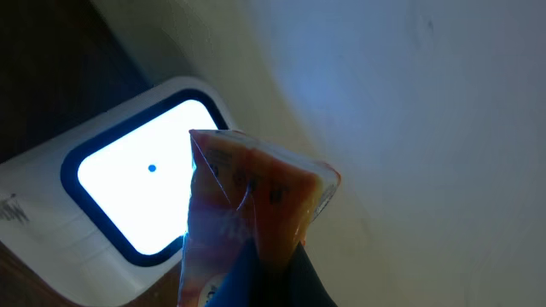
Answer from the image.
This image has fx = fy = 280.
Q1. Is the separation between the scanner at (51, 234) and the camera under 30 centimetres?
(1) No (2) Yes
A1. (2)

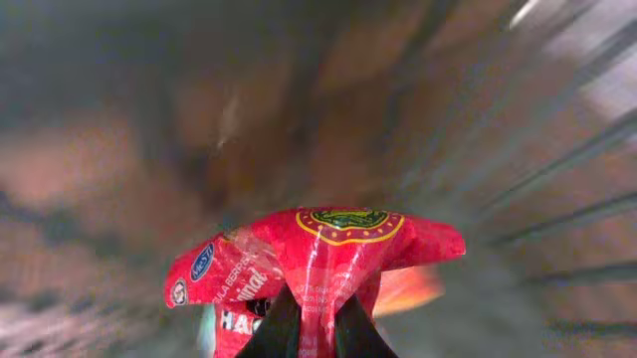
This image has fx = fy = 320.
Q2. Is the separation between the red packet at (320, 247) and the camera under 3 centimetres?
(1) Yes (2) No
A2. (2)

